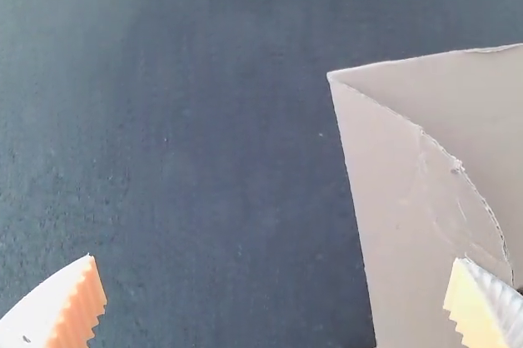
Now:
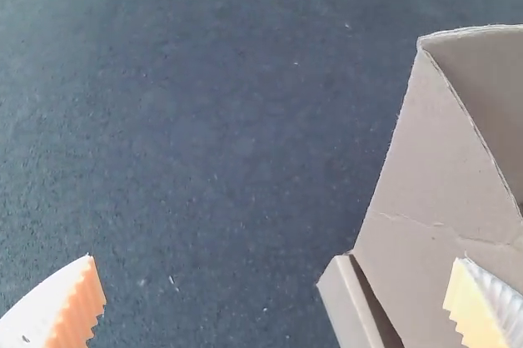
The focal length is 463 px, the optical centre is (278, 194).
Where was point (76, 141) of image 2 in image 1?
[95, 207]
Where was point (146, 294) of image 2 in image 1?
out of view
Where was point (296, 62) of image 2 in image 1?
[321, 134]
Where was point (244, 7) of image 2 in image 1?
[266, 74]
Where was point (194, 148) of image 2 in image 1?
[217, 223]
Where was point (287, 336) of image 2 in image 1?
out of view
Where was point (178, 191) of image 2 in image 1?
[202, 266]
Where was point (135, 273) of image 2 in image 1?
[158, 345]
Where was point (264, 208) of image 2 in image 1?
[287, 286]
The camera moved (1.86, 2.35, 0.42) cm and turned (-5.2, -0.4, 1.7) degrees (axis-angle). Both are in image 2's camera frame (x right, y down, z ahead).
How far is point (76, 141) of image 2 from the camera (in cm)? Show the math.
Match in image 1: (95, 207)
Lens distortion: too large to triangulate
Depth by eye ≈ 31.2 cm
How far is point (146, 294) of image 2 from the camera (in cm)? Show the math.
Match in image 1: out of view, so can't triangulate
Depth by eye ≈ 27.5 cm
